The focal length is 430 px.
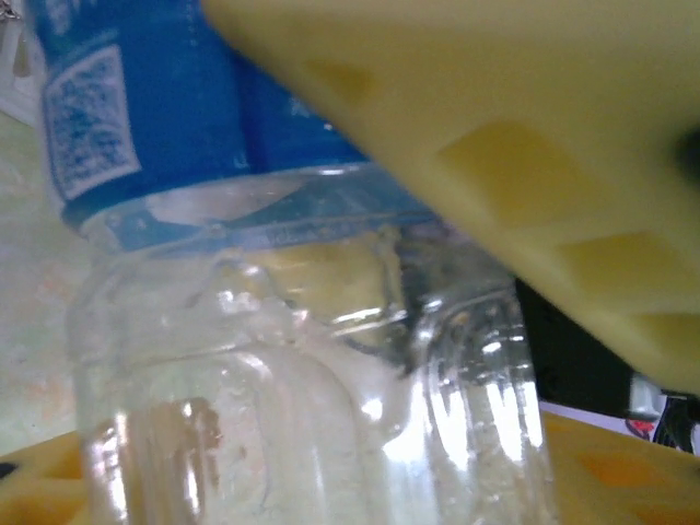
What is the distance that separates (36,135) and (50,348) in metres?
0.17

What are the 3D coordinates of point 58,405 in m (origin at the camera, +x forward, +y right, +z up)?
(0.241, -0.165, -0.081)

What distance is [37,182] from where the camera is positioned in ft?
1.00

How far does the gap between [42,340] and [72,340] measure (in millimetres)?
16

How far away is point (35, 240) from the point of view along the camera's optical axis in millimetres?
281

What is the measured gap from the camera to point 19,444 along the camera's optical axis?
22.0 centimetres

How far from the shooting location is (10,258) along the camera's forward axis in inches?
10.42

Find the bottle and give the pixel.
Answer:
(295, 372)

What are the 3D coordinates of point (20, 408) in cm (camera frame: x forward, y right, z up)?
(22.8, -17.7, -7.9)

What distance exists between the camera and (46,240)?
0.29m

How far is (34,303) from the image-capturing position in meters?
0.26

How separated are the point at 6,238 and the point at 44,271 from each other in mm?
30

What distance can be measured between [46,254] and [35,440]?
11.9 cm

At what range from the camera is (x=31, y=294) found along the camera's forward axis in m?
0.26

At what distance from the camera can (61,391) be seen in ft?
0.81
